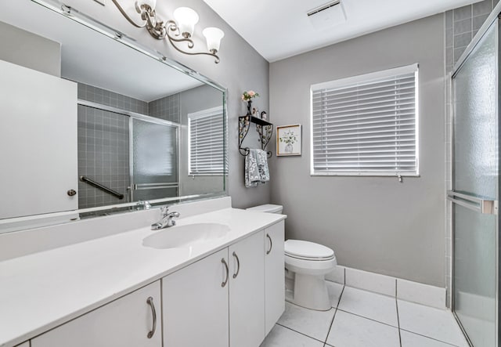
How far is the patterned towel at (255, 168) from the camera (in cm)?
204.1
